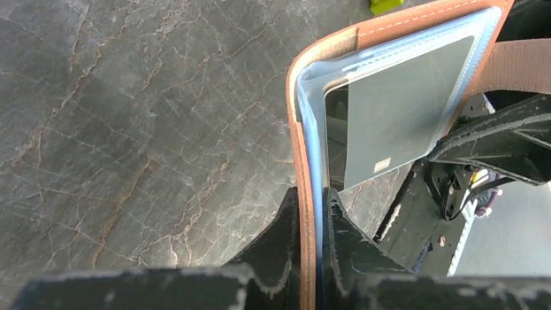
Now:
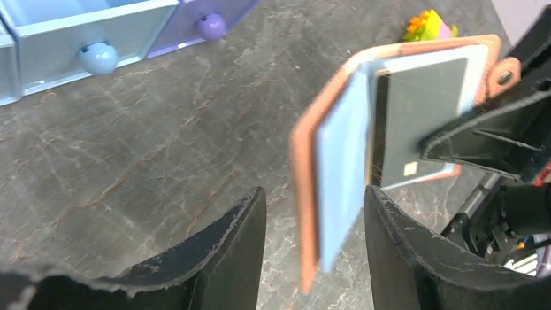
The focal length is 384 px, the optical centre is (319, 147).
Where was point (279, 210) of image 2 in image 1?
[219, 199]
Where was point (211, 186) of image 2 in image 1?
[119, 190]
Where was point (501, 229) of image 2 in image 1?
[461, 166]
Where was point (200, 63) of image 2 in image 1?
[69, 5]
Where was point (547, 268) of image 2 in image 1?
[498, 194]
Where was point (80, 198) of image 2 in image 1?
out of view
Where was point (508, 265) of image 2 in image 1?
[466, 200]
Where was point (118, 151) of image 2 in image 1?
out of view
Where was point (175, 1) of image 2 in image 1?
out of view
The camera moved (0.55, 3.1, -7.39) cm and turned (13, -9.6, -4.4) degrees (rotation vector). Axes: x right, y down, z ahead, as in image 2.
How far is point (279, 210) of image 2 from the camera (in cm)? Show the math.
Match in image 1: (219, 199)
Lens distortion: small
With the camera's turn undone = (219, 199) rotated by (-13, 9.6, 4.4) degrees = (275, 283)
Shift in y = 283 - 210 = 73 px
Pixels from centre = 283 - 147 = 136 px
Depth = (focal length · move down - pixels from centre · move ahead) / shift = (384 · 3.1 - 136 · (-7.39)) / 73 = (1190.4 - (-1005.04)) / 73 = 2195.44 / 73 = 30.1 cm
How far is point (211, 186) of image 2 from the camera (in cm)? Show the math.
Match in image 1: (119, 190)
Lens distortion: small
With the camera's turn undone = (119, 190) rotated by (-13, 9.6, 4.4) degrees = (182, 263)
Shift in y = 263 - 186 = 77 px
Pixels from centre = 263 - 147 = 116 px
Depth = (focal length · move down - pixels from centre · move ahead) / shift = (384 · 3.1 - 116 · (-7.39)) / 77 = (1190.4 - (-857.24)) / 77 = 2047.64 / 77 = 26.6 cm
